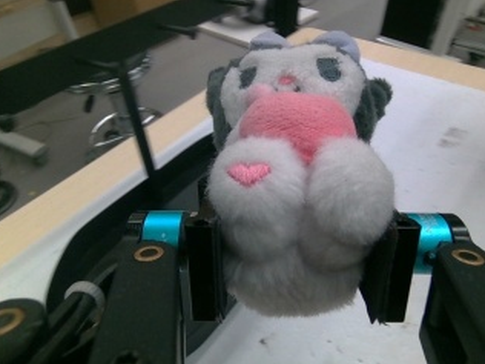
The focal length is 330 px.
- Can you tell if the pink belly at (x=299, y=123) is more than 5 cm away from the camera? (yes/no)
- yes
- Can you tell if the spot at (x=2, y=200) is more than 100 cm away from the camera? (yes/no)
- yes
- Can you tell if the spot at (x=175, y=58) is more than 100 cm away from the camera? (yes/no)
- yes
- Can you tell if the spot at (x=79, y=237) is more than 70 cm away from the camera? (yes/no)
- no
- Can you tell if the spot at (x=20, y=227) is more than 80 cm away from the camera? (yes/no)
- no
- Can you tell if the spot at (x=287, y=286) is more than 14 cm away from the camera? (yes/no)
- no
